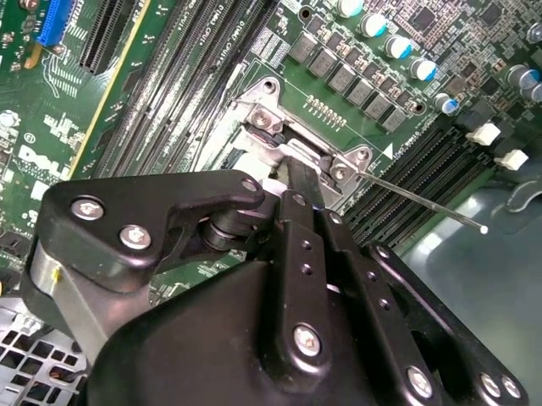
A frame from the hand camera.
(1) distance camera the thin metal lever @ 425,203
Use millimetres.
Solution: 122 millimetres.
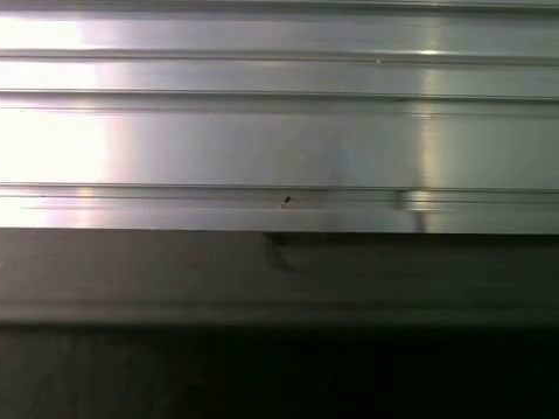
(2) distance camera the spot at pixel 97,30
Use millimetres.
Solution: 190 millimetres.
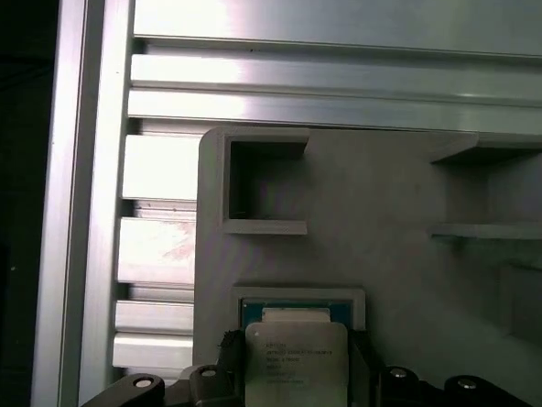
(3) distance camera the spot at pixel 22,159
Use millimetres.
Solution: 1015 millimetres.
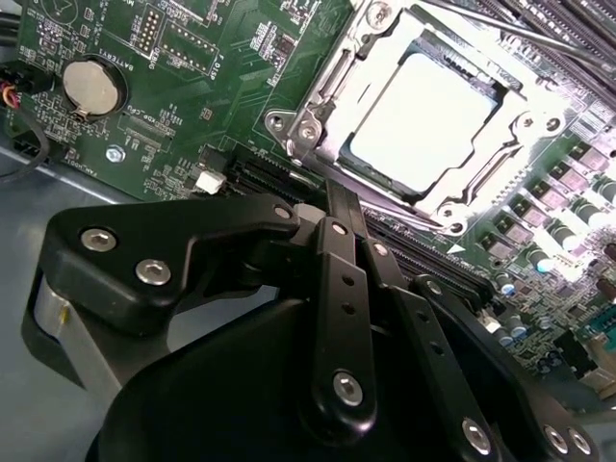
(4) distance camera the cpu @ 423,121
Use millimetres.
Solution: 144 millimetres.
